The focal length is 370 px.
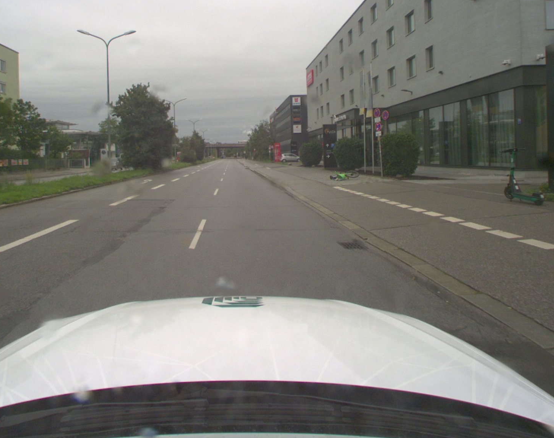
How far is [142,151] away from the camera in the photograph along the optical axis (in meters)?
31.3

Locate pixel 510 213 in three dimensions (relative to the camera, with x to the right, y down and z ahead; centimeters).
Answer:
(452, -18, 805)

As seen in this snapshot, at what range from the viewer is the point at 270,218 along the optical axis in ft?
30.0

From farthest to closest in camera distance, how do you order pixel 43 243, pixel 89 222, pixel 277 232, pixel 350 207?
pixel 350 207, pixel 89 222, pixel 277 232, pixel 43 243

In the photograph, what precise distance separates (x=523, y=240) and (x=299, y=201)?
6853mm

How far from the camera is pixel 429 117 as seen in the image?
24.9 m

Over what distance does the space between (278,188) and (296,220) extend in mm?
8505

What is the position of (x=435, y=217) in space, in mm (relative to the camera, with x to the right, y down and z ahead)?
(3272, -105, 8424)

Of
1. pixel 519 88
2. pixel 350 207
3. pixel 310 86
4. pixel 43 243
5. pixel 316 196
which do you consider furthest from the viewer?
pixel 310 86

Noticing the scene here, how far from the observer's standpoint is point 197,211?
10022mm

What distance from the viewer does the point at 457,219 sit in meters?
8.01

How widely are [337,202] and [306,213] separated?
73.7 inches

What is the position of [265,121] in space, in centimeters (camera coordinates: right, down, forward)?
(-242, -1915, 7179)

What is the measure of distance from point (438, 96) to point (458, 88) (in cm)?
203

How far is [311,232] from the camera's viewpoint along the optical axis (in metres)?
7.61

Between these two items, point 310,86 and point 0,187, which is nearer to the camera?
point 0,187

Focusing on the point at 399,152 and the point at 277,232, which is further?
the point at 399,152

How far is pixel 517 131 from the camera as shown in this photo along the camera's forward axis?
1786cm

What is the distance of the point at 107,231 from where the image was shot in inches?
291

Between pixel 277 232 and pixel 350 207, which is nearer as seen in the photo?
pixel 277 232

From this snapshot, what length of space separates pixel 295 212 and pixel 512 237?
4823 mm

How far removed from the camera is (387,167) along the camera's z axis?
66.4 feet

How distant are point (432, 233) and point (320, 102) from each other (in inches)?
1876
